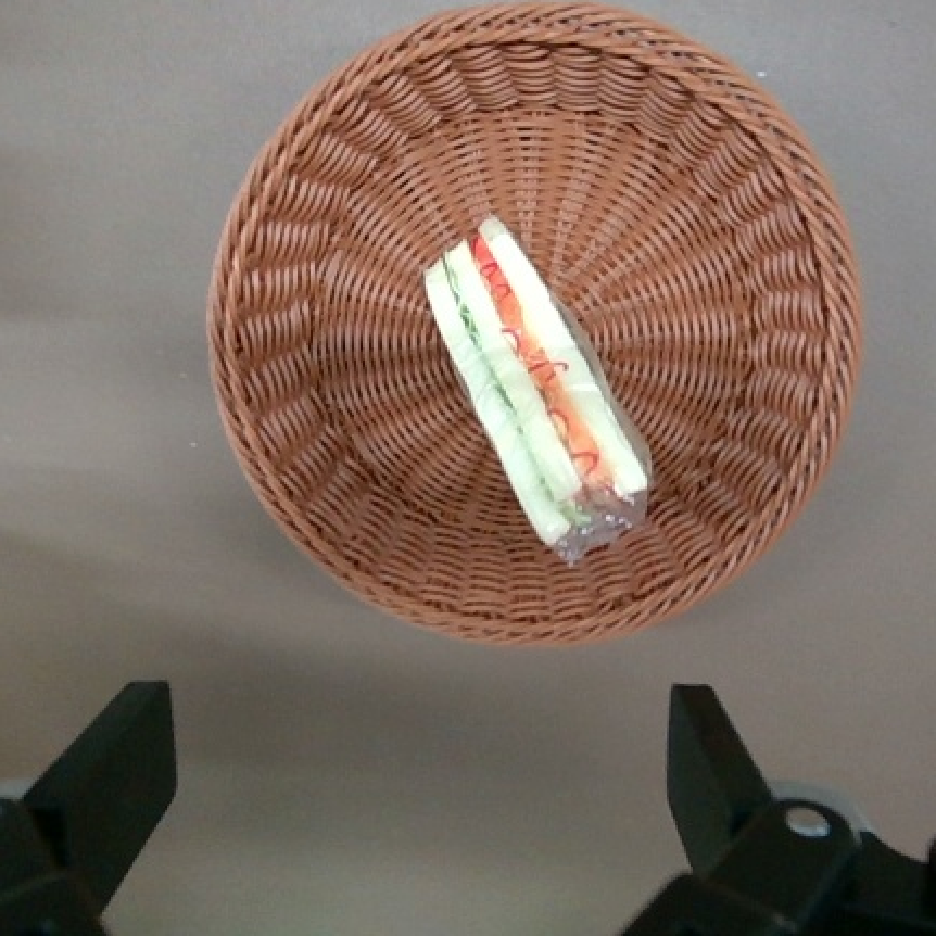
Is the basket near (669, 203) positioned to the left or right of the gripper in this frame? Right
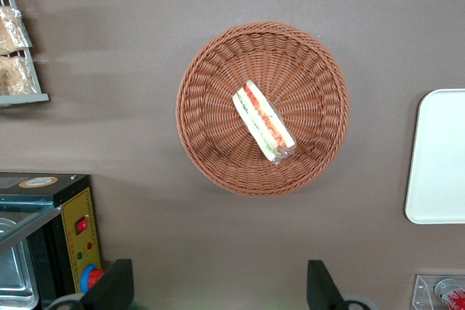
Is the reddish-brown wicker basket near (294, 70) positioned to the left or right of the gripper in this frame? Right
